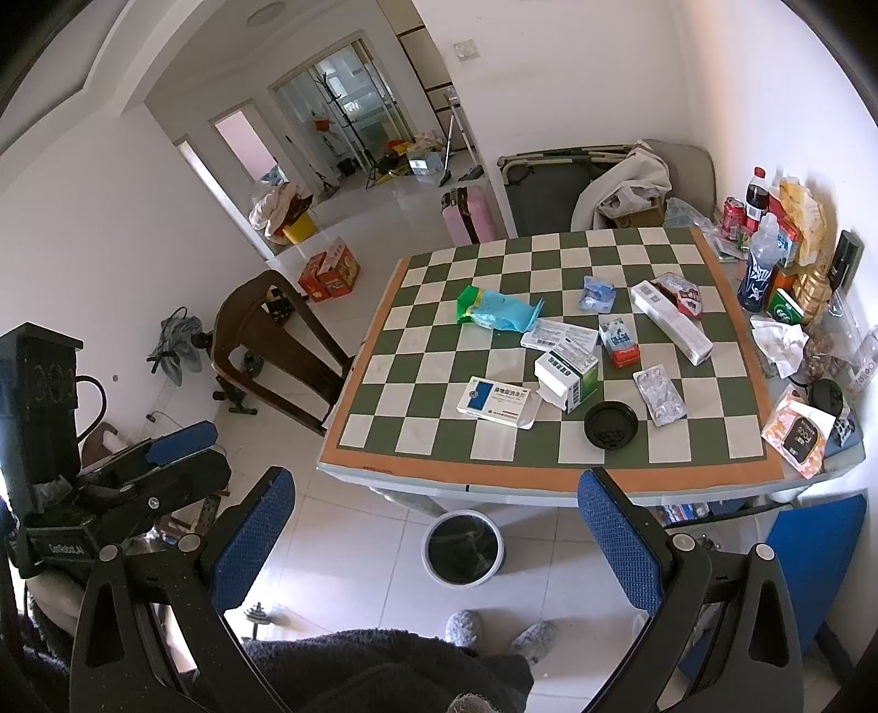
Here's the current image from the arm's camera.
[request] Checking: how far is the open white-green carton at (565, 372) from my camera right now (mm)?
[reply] 492 millimetres
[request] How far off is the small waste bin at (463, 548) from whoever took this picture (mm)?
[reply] 1005 millimetres
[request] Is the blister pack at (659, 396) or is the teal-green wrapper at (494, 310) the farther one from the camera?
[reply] the teal-green wrapper
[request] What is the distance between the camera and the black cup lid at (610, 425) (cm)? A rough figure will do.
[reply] 49 centimetres
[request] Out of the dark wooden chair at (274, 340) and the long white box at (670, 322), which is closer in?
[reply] the long white box
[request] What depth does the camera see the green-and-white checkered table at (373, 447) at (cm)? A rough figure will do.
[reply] 64 centimetres
